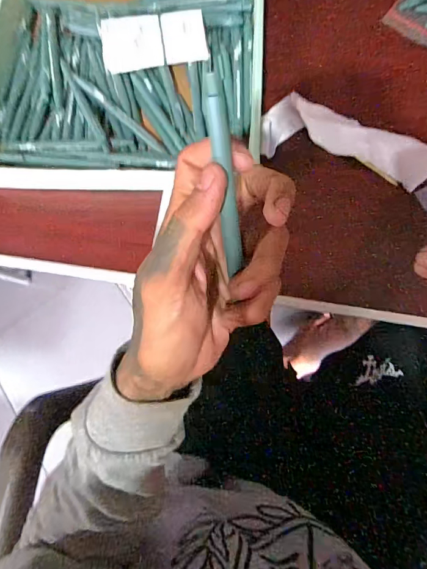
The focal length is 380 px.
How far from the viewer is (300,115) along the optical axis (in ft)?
1.292

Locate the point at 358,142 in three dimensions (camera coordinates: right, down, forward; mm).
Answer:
(151, -149, 382)

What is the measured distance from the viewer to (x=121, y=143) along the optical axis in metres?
0.401

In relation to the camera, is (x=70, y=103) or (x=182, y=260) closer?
(x=182, y=260)

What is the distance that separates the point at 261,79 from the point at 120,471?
0.373 m

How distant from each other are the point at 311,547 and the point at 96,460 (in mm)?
255

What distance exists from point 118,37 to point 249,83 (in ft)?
0.504

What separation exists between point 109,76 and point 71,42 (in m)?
0.072

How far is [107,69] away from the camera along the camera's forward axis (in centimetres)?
39.8

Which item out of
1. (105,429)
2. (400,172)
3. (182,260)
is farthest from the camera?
(400,172)

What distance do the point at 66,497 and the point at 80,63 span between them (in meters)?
0.416

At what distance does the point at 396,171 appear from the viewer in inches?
14.92

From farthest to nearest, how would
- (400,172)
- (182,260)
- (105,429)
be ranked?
(400,172), (105,429), (182,260)

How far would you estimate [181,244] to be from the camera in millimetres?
187

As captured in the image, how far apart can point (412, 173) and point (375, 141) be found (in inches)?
1.95

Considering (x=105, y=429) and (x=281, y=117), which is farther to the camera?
(x=281, y=117)

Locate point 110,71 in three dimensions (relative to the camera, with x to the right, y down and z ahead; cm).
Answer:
(-11.5, -24.0, 39.9)

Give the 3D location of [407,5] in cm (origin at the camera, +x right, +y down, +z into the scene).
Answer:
(22.6, -32.6, 40.4)

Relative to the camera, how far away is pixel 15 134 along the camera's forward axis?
15.96 inches

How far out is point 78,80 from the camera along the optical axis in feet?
1.299

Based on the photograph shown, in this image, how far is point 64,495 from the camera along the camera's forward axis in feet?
0.979

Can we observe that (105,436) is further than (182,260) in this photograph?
Yes

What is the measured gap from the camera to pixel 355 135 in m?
0.380
